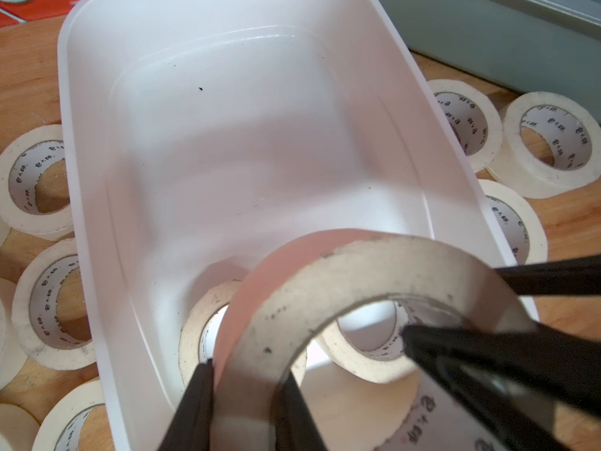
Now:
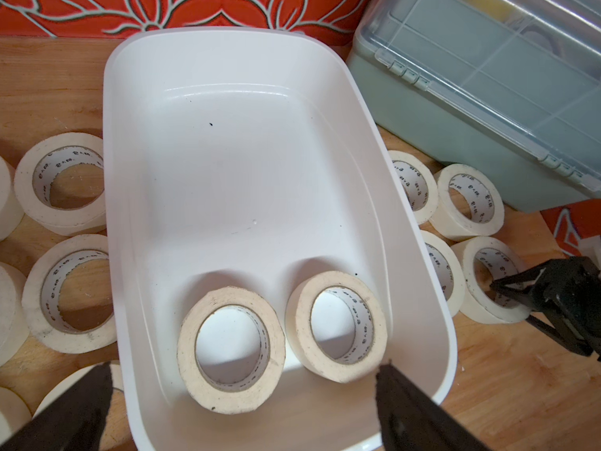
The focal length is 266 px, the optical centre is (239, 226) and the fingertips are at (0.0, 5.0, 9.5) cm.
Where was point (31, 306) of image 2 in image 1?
[21, 323]
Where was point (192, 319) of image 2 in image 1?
[193, 321]
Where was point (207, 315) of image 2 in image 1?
[210, 315]
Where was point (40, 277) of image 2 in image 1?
[27, 291]
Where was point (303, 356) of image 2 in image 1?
[330, 353]
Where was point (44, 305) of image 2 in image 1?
[35, 320]
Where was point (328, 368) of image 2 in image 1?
[362, 367]
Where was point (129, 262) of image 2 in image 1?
[111, 267]
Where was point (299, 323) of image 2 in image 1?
[321, 315]
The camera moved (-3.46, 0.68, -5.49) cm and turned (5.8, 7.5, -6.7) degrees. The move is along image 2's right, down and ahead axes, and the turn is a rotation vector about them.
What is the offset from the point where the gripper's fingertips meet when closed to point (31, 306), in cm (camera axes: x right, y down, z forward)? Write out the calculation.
In image 1: (21, 323)
Lens distortion: small
Corrected for the turn = (21, 323) rotated by (-5.8, -7.5, 6.7) degrees = (-70, 337)
Parallax in x = -70 − 31 = -101 px
Pixels from centre = -70 − 239 = -309 px
Depth = (focal length × move right − pixels from centre × move ahead) / parallax = (266 × (-3.46) − (-309) × (-5.49)) / (-101) = (-920.36 − 1696.41) / (-101) = -2616.77 / (-101) = 25.9 cm
Right of the camera ≈ -20.3 cm
Down from the camera ≈ 7.3 cm
Offset = (right, down, depth) − fingertips = (-20.3, 7.3, 25.9) − (0.0, 5.0, 9.5) = (-20.3, 2.3, 16.4) cm
Between the fingers? no
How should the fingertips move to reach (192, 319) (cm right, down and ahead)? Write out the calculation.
In image 1: (193, 321)
Lens distortion: small
Corrected for the turn = (193, 321) rotated by (-5.8, -7.5, 6.7) degrees = (140, 348)
Parallax in x = 140 − 192 = -52 px
Pixels from centre = 140 − 239 = -99 px
Depth = (focal length × move right − pixels from centre × move ahead) / parallax = (266 × (-3.46) − (-99) × (-5.49)) / (-52) = (-920.36 − 543.51) / (-52) = -1463.87 / (-52) = 28.2 cm
Right of the camera ≈ -5.0 cm
Down from the camera ≈ 9.2 cm
Offset = (right, down, depth) − fingertips = (-5.0, 9.2, 28.2) − (0.0, 5.0, 9.5) = (-5.0, 4.2, 18.7) cm
Between the fingers? no
